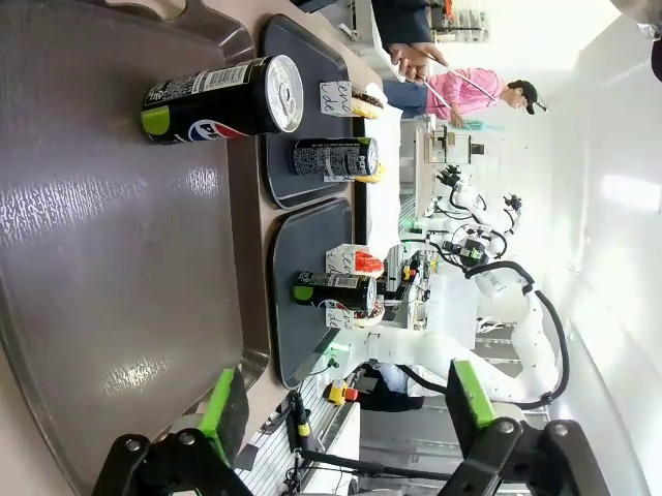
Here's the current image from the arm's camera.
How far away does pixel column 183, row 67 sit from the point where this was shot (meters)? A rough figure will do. 0.27 meters
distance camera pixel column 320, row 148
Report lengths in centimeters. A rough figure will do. 47 centimeters
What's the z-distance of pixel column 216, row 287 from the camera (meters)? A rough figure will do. 0.36 meters
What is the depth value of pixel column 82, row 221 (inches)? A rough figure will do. 8 inches
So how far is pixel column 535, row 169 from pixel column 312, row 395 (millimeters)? 3928 millimeters
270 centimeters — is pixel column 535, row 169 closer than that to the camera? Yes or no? no
